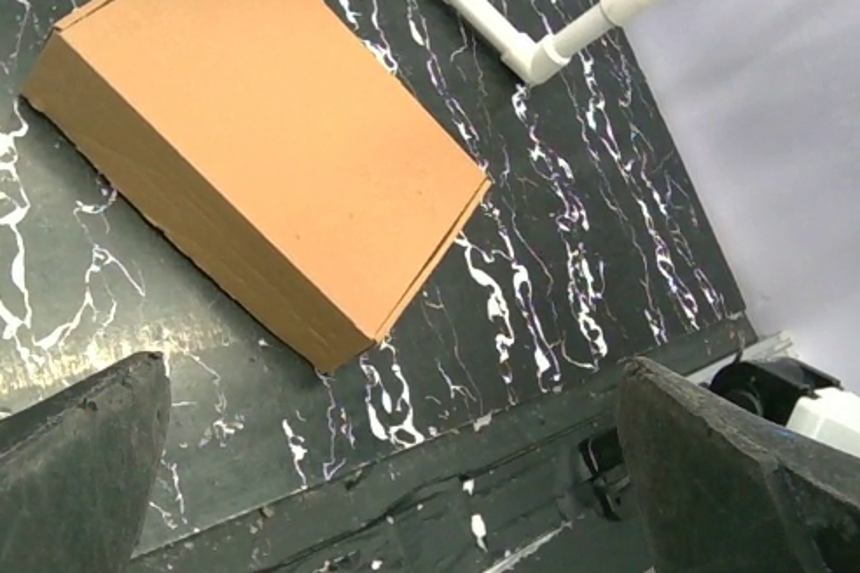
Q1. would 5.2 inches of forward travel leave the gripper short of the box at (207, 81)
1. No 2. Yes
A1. 2. Yes

